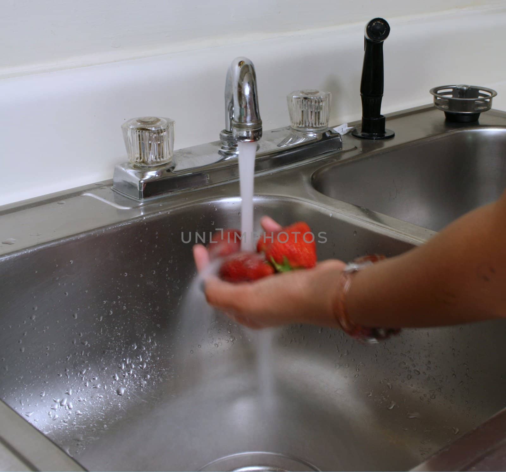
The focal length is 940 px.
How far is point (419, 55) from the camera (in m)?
1.356
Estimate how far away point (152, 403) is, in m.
0.937
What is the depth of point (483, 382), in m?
0.870
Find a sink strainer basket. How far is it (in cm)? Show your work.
Pixel: (463, 101)
Endpoints: (434, 101), (491, 102)
Apparent size = √((491 - 434)² + (102 - 101)²) = 57 px
Real size ≈ 7.8 cm
Distance from the camera = focal length · real size / apparent size = 940 · 7.8 / 57 = 128.6 cm
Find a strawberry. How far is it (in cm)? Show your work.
Pixel: (290, 248)
Endpoints: (256, 250), (316, 246)
Apparent size = √((316 - 256)² + (250 - 246)²) = 60 px
Real size ≈ 5.5 cm
Distance from the camera = focal length · real size / apparent size = 940 · 5.5 / 60 = 86.2 cm
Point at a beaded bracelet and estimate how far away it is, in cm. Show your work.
Pixel: (343, 312)
Endpoints: (351, 262), (365, 342)
Apparent size = √((365 - 351)² + (342 - 262)²) = 81 px
Real size ≈ 5.8 cm
Distance from the camera = focal length · real size / apparent size = 940 · 5.8 / 81 = 67.3 cm
